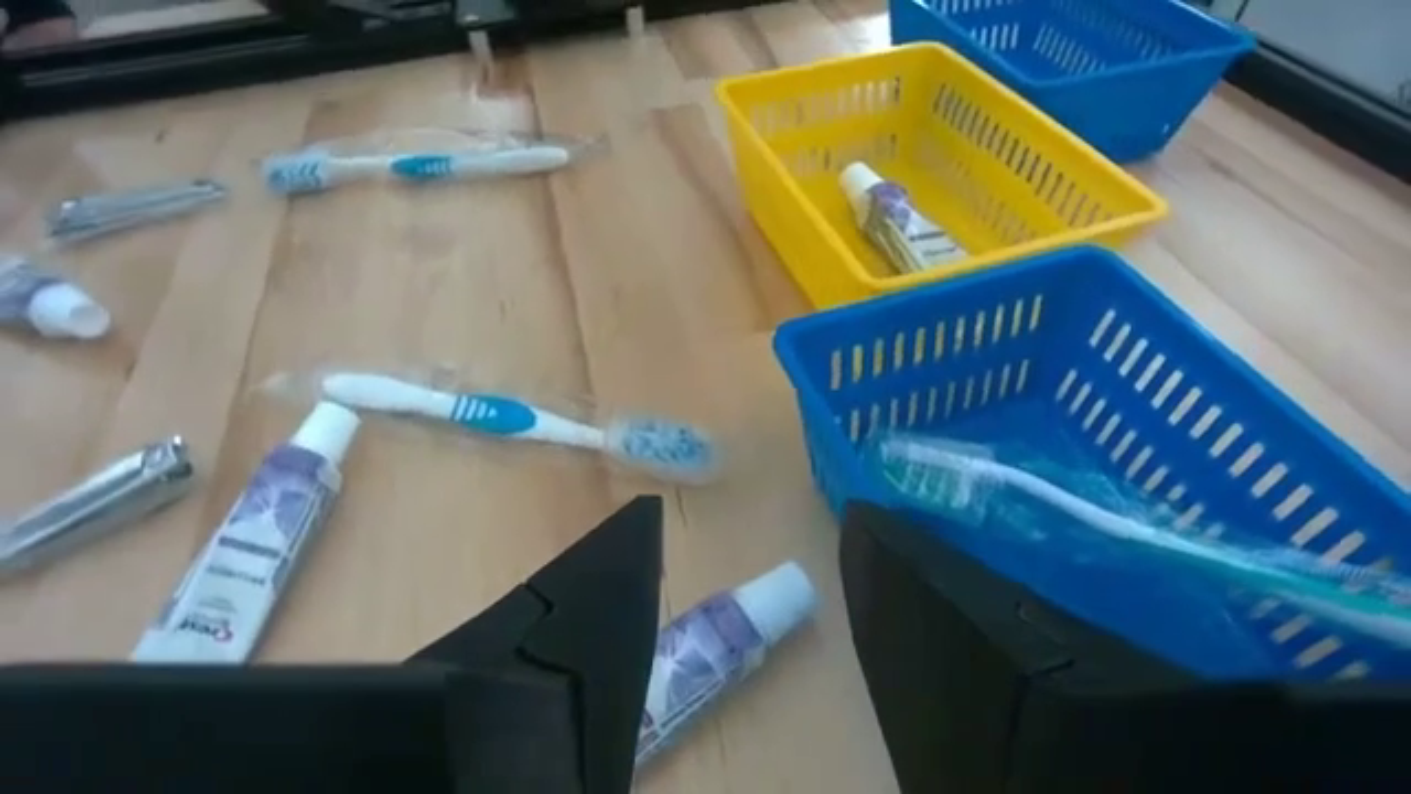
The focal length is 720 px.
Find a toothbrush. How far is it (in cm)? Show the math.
Location: (305, 173)
Edges: (266, 175), (564, 149)
Size in pixels = √((564 - 266)² + (175 - 149)²) = 299 px
True size ≈ 15.8 cm
Depth = focal length · true size / size in pixels = 720 · 15.8 / 299 = 38.0 cm
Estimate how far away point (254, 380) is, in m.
0.29
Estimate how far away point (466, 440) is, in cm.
25.8
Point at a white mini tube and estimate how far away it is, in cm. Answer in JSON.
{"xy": [208, 627], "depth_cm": 20.6}
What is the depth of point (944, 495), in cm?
20.6
